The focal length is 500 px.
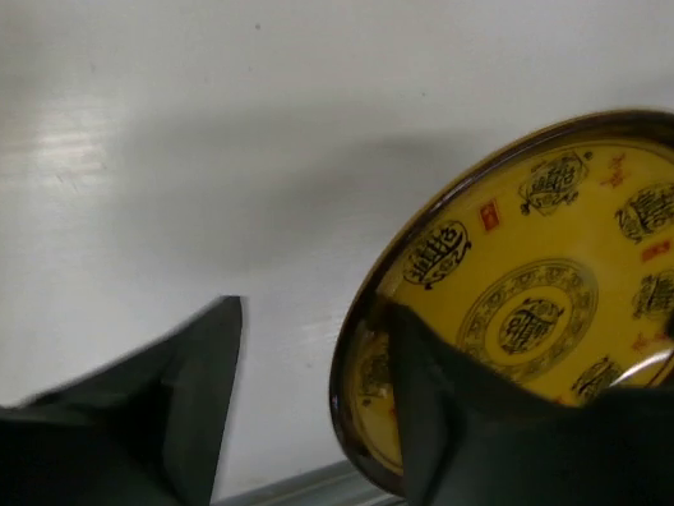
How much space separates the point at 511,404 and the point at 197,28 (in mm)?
254

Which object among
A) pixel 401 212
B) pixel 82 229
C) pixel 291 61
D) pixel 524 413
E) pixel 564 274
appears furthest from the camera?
pixel 401 212

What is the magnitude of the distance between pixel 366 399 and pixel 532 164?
0.08 metres

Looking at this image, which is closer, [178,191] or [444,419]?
[444,419]

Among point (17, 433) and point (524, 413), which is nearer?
point (17, 433)

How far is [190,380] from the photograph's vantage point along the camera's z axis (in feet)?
0.32

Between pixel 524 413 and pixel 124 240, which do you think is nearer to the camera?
pixel 524 413

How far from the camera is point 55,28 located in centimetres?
23.7

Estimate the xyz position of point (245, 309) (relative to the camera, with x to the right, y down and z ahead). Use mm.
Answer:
(-54, 34, 299)

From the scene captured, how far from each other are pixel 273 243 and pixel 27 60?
15.3 cm

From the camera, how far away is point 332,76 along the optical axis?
293mm

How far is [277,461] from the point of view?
0.33m

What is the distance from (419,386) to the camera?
9.1cm

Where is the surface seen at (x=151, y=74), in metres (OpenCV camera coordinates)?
(-0.096, -0.092, 0.257)

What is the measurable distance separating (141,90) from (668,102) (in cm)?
39.7

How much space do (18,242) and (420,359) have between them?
232 mm

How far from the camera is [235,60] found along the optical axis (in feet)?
0.89

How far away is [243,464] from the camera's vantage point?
0.32m

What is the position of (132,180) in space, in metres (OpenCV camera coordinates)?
(-0.108, -0.038, 0.262)

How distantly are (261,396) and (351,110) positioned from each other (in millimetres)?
185

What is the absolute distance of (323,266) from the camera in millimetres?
313

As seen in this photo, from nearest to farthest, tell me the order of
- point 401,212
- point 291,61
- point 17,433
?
point 17,433, point 291,61, point 401,212

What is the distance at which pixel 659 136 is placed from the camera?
14.1cm
